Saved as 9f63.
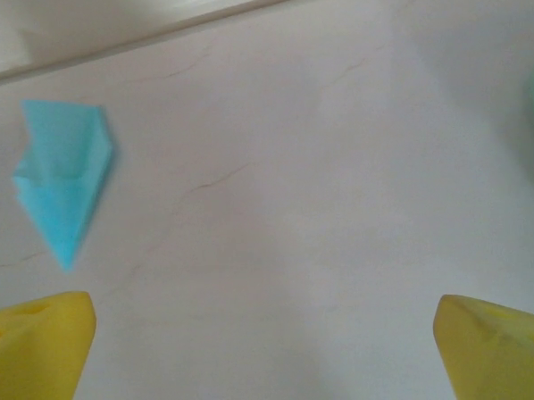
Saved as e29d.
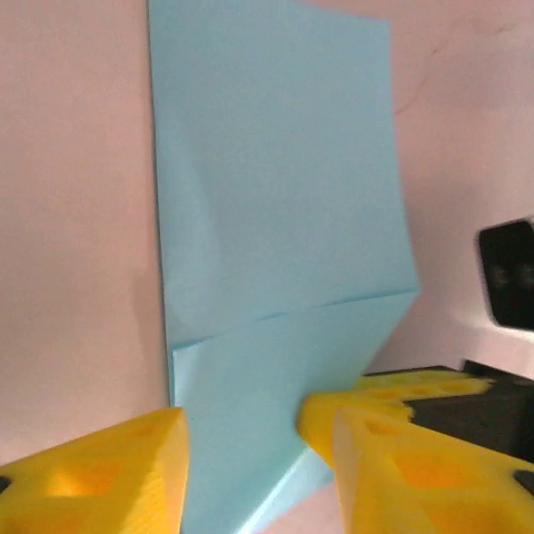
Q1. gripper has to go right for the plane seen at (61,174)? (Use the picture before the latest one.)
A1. No.

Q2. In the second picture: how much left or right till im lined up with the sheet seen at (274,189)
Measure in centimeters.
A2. Right by 0.5 centimetres.

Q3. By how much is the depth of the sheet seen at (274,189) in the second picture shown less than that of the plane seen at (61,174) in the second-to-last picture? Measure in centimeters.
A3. 25.3 centimetres.

